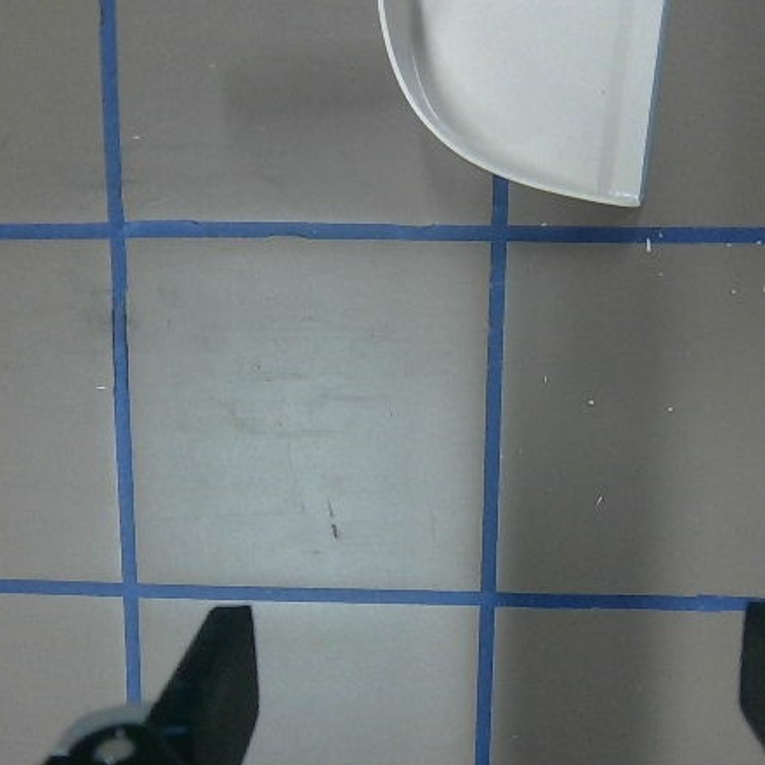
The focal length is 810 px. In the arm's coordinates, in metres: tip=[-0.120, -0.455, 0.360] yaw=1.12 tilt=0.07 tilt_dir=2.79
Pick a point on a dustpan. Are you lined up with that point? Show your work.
Dustpan: pixel (536, 91)
Where the gripper would land: (476, 397)
Offset right in the image ~ 0.039 m
Offset up in the image ~ 0.184 m
Image right, in the arm's axes = (cos(yaw), sin(yaw)) = (cos(1.12), sin(1.12)) = (0.436, 0.900)
Image up, in the arm's axes = (-sin(yaw), cos(yaw)) = (-0.900, 0.436)
Move = offset right * image right + offset up * image up = 0.039 * (0.436, 0.900) + 0.184 * (-0.900, 0.436) = (-0.149, 0.115) m
New position = tip + move = (-0.120, -0.455) + (-0.149, 0.115) = (-0.269, -0.340) m
Length of the move = sqrt((-0.149)**2 + 0.115**2) = 0.188 m
Lined up (within 0.02 m)? 0.188 >= 0.02, so no
